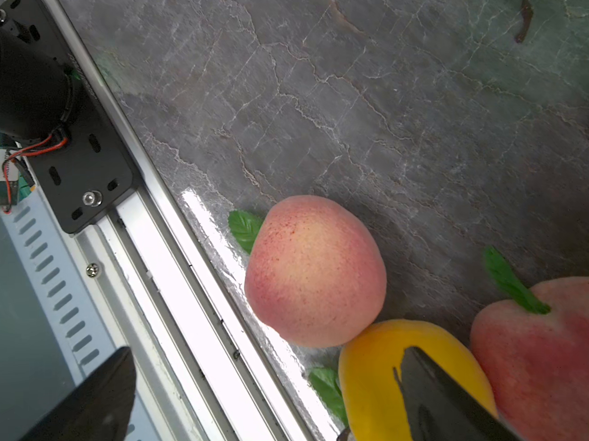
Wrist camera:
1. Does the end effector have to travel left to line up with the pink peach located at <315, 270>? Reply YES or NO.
NO
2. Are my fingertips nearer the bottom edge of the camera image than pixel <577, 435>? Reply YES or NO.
NO
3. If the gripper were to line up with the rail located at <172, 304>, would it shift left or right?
left
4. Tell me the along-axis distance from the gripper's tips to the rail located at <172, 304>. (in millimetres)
101 millimetres
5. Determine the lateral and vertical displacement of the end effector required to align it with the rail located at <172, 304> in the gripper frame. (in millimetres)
left: 68 millimetres, down: 78 millimetres
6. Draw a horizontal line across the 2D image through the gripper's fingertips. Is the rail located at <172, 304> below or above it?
above
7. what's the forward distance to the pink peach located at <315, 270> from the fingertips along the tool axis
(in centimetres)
4.4 centimetres
